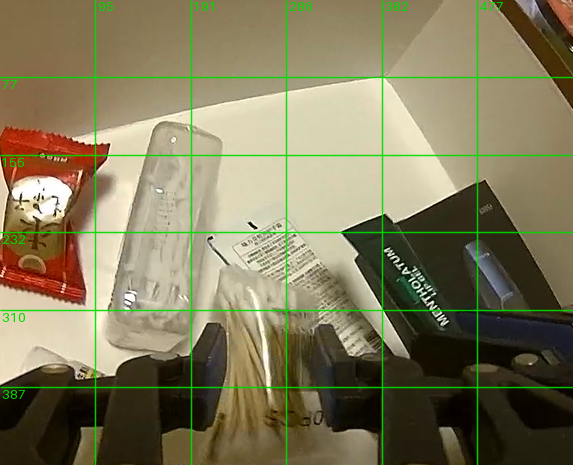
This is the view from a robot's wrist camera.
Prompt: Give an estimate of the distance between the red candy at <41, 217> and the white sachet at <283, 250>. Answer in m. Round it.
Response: 0.12

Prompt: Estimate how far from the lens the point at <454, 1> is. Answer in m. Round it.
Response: 0.27

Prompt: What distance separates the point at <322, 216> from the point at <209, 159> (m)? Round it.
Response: 0.09

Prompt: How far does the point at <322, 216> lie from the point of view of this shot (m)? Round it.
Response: 0.27

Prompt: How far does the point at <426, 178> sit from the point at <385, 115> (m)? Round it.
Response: 0.05

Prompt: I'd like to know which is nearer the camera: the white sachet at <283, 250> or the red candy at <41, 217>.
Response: red candy

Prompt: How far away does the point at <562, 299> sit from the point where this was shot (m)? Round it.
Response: 0.27

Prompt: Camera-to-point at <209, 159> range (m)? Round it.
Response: 0.21

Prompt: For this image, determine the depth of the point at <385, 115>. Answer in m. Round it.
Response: 0.33

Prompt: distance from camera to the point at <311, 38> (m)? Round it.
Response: 0.26

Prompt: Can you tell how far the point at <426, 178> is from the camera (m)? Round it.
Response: 0.31

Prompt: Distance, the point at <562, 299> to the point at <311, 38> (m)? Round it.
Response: 0.21

